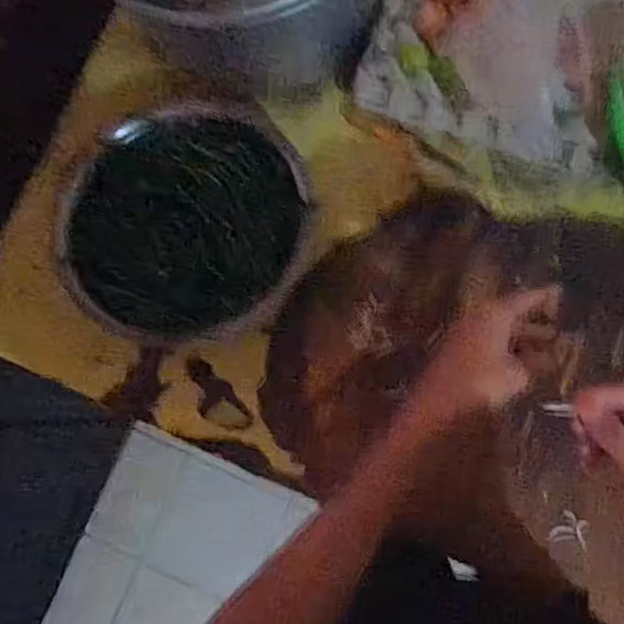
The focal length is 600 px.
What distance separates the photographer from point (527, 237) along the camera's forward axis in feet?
2.532

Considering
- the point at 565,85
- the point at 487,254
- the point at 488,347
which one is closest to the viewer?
the point at 488,347

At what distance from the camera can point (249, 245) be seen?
0.748 metres

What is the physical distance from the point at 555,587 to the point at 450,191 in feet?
1.686

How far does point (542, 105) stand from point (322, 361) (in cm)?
41.0

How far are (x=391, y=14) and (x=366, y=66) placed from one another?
73mm

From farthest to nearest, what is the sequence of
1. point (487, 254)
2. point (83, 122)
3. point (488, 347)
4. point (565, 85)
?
1. point (83, 122)
2. point (487, 254)
3. point (565, 85)
4. point (488, 347)

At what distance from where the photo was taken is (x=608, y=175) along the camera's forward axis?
2.336 feet

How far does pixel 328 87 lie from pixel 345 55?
0.147 feet

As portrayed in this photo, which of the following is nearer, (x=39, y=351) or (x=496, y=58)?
(x=496, y=58)

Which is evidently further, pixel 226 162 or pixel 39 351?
pixel 39 351

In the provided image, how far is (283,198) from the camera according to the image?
0.754 metres

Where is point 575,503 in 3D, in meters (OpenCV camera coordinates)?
(0.321, 0.233, 0.673)

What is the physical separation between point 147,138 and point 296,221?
19.7 centimetres

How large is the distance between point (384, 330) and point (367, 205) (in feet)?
0.558

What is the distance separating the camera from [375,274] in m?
0.804

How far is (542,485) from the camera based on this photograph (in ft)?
2.296

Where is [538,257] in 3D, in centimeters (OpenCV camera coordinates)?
(30.0, -7.0, 76.6)

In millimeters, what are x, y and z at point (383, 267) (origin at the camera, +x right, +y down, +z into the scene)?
(100, -56, 807)

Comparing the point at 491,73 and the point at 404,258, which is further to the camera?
the point at 404,258

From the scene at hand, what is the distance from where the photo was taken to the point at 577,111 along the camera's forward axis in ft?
2.281

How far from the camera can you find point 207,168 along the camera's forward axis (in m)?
0.751

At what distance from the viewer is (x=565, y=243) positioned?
0.754 m
